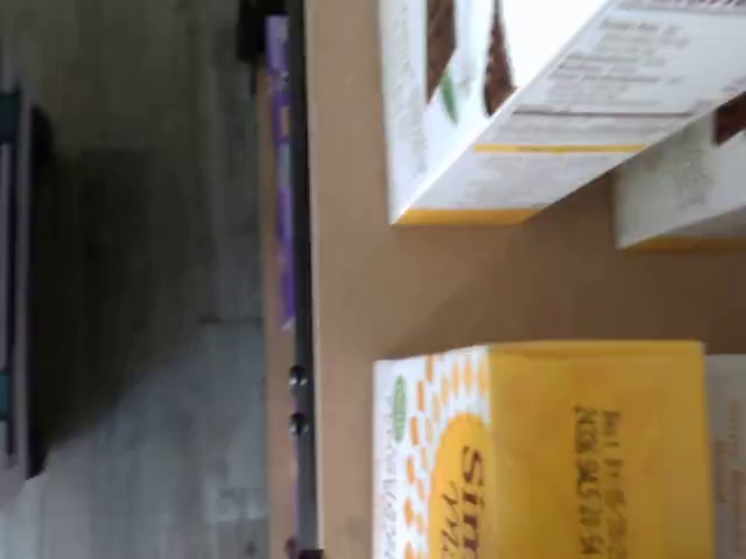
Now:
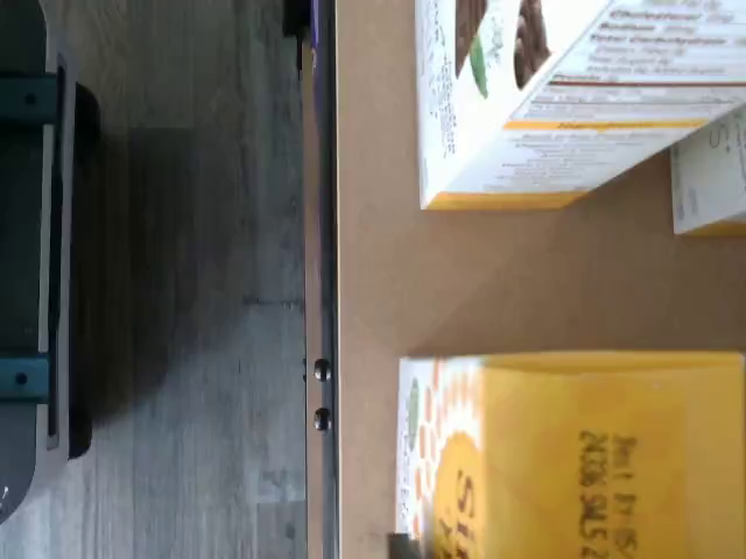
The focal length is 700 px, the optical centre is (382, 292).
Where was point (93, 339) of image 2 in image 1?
[46, 360]
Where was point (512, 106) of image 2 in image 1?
[480, 131]
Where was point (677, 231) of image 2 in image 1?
[620, 246]
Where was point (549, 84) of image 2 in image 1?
[514, 113]
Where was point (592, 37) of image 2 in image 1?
[551, 75]
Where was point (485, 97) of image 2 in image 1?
[455, 123]
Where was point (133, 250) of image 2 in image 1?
[87, 270]
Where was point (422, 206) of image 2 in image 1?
[391, 222]
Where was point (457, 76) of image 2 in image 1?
[427, 105]
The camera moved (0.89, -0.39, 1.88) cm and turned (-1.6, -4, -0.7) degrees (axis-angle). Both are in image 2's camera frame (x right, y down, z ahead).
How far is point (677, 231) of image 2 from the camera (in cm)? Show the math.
Same point in image 1: (620, 246)
Lens distortion: small
With the camera's turn undone = (620, 246) rotated by (1.6, 4, 0.7) degrees = (677, 228)
Shift in y = 228 - 231 = -3 px, too small to triangulate
Depth by eye ≈ 25.9 cm
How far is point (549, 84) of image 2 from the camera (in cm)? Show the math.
Same point in image 1: (514, 113)
Lens distortion: small
With the camera's turn undone = (514, 113) rotated by (1.6, 4, 0.7) degrees = (569, 91)
Shift in x = 569 - 549 = 20 px
Pixels from centre = 569 - 382 = 187 px
Depth = (focal length * move right - pixels from centre * move ahead) / shift = (700 * 0.89 - 187 * 1.88) / 20 = (623 - 351.56) / 20 = 271.44 / 20 = 13.6 cm
